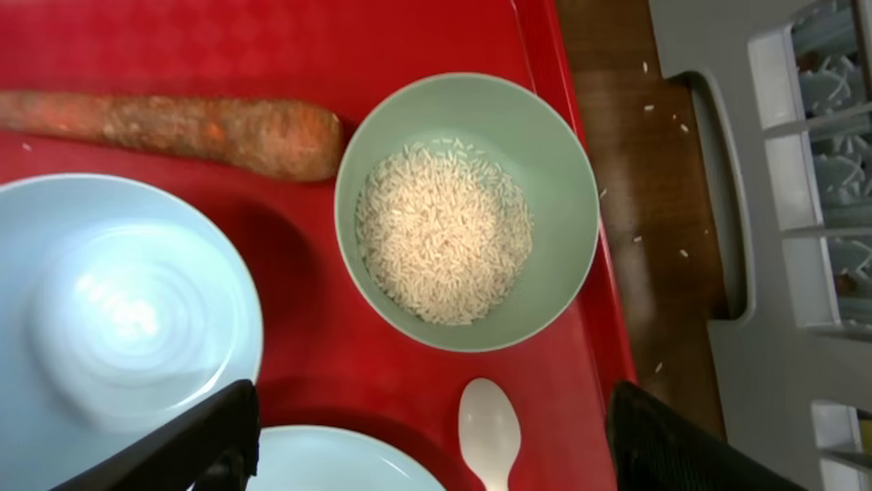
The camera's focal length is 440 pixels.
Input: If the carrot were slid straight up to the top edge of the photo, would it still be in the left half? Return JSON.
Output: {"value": "yes"}
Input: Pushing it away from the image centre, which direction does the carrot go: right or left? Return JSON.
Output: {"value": "left"}
